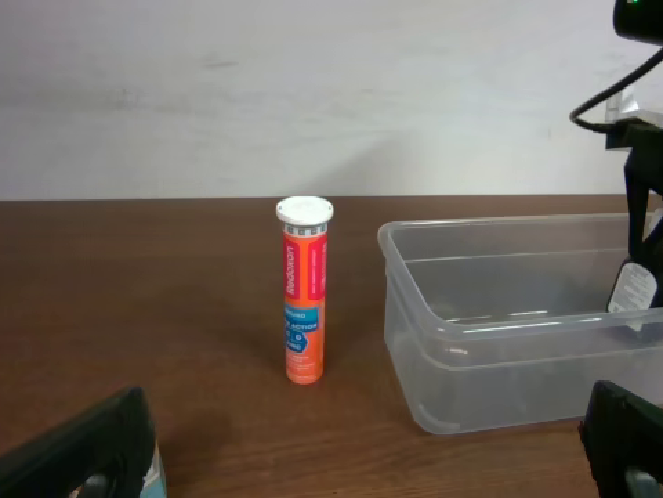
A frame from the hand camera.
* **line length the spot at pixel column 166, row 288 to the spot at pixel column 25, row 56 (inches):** 13
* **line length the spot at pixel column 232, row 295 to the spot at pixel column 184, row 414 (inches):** 5
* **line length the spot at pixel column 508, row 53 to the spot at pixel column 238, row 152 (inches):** 15
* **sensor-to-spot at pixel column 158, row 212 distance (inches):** 23
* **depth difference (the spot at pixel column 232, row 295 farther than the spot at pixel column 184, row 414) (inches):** 5
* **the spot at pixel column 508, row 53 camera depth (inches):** 23
